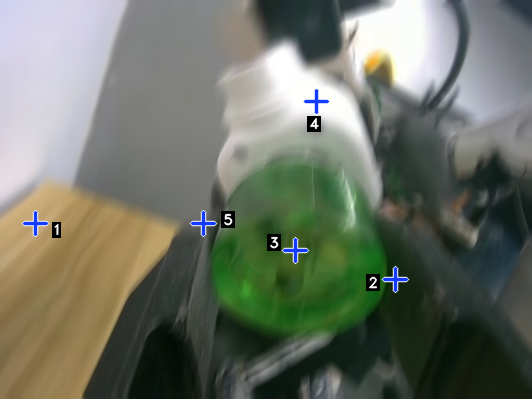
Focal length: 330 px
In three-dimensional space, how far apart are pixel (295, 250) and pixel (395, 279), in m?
Estimated: 0.025 m.
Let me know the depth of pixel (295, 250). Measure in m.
That's 0.080 m.
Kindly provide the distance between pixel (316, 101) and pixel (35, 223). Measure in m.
Somewhere around 0.483 m.
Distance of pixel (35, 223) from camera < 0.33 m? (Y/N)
N
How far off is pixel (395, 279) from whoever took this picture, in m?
Somewhere near 0.077 m.
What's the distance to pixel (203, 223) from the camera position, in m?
Looks like 0.090 m.
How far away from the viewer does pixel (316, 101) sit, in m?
That's 0.107 m.
